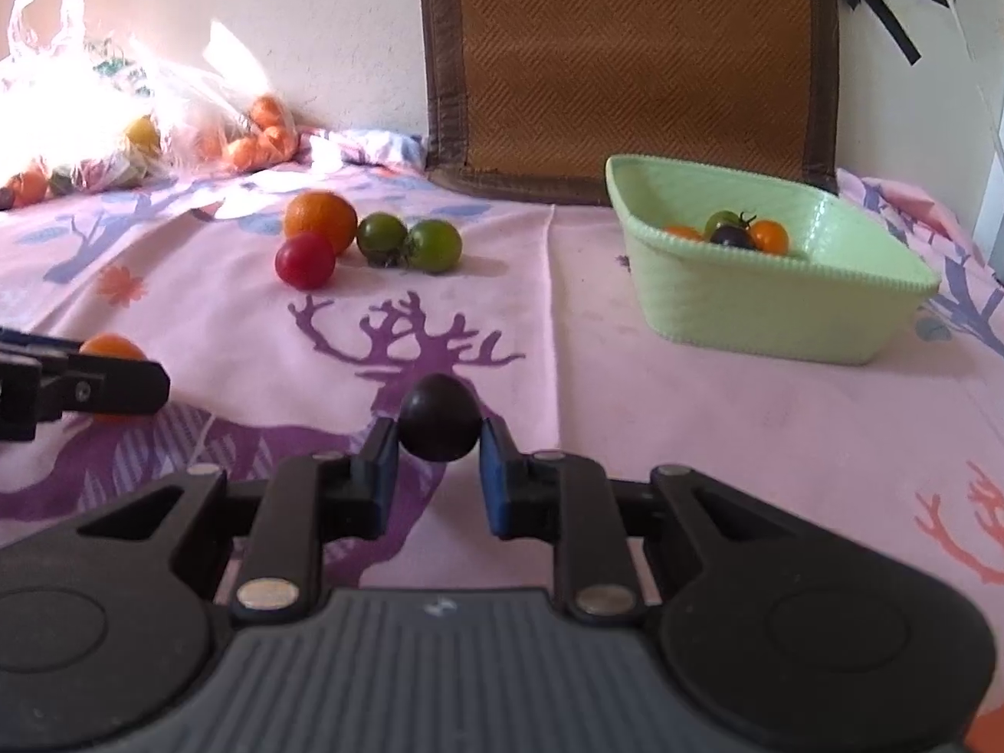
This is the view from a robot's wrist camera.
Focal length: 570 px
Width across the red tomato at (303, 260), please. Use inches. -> About 1.2 in
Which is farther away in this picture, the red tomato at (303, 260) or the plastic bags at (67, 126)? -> The plastic bags
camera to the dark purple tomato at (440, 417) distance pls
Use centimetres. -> About 13.2 cm
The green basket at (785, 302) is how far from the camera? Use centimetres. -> About 21.1 cm
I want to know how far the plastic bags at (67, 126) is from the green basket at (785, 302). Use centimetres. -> About 56.5 cm
